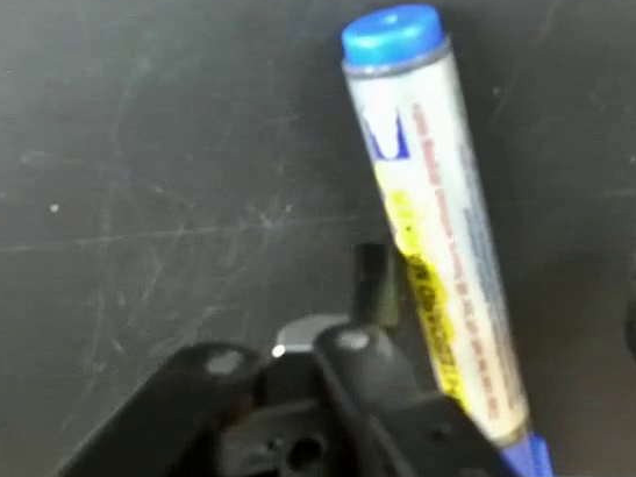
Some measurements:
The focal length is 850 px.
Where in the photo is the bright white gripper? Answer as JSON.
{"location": "bottom", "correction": "the gripper is black, not bright white"}
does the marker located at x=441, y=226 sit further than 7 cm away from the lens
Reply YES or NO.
YES
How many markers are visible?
There is one marker.
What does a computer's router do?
Directs data between networks
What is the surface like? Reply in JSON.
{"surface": "dark and scratched, with small pale specks"}
